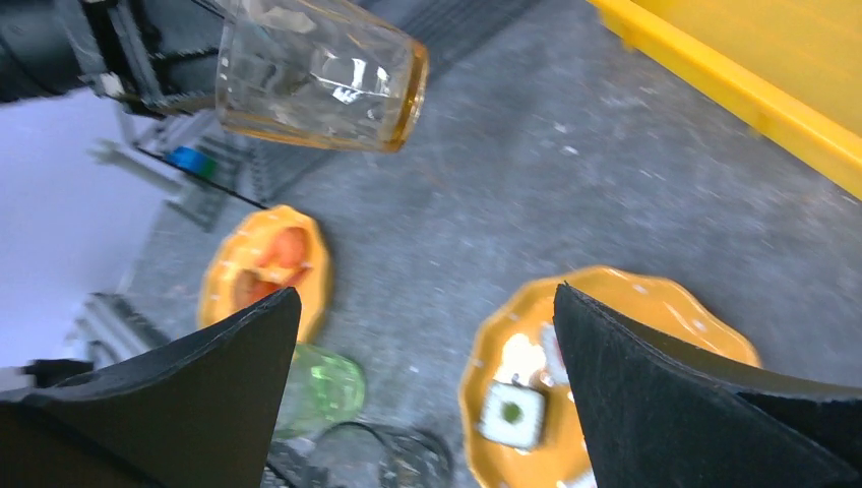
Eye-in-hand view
(1) How far is the dotted yellow plate at pixel 249,263 laterally from where the fingertips are?
Solution: Left: 0.212 metres
(2) Do I correct left or right to get aligned with the yellow tray at pixel 651,299?
Solution: Right
(3) How much does the wrist need to advance for the fingertips to be even with the yellow tray at pixel 651,299?
Solution: ~0.079 metres
